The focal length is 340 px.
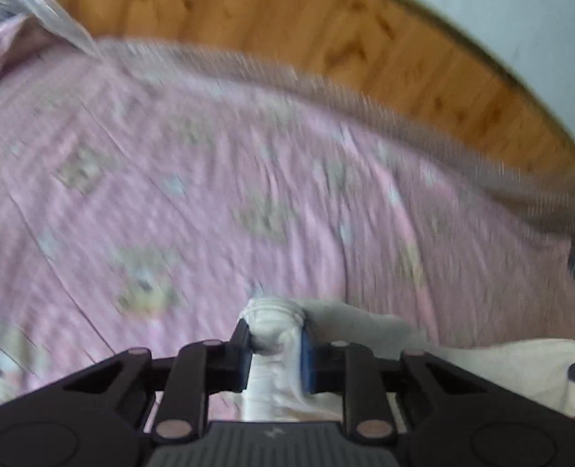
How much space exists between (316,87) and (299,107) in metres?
0.042

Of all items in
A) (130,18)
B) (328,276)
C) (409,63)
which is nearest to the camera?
(328,276)

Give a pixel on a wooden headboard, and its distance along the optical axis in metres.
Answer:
(318, 15), 0.395 metres

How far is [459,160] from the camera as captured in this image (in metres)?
0.541

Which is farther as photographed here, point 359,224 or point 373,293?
point 359,224

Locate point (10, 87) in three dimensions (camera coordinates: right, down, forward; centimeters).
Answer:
(-34.1, -19.1, 29.1)

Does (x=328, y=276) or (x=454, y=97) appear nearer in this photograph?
(x=328, y=276)

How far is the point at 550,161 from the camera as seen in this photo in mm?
536

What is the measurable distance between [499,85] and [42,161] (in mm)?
635

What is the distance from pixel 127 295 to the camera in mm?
226

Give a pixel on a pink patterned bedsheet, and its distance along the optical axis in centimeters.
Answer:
[191, 160], 33.5 centimeters

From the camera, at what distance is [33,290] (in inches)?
7.62

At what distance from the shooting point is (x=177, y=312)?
0.234 m

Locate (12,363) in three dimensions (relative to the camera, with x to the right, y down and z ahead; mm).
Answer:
(-180, 82, 156)

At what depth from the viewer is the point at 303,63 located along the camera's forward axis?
0.449 meters

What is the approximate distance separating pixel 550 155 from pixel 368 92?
0.416 metres

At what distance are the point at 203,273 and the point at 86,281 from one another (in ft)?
0.302

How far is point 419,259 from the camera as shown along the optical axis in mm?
381

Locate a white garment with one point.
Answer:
(273, 321)

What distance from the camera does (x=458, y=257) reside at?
16.74 inches
